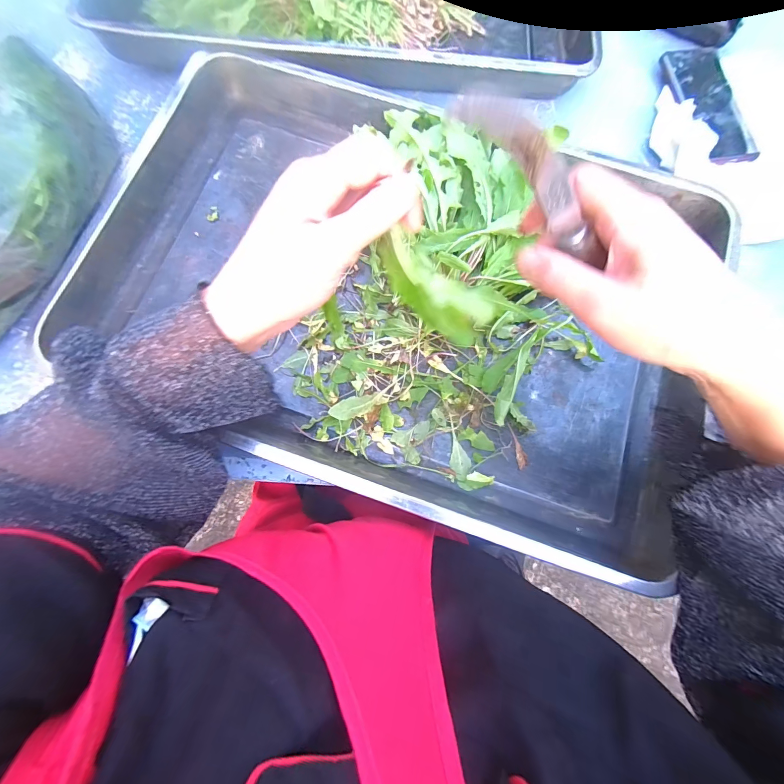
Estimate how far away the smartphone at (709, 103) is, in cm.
43.2
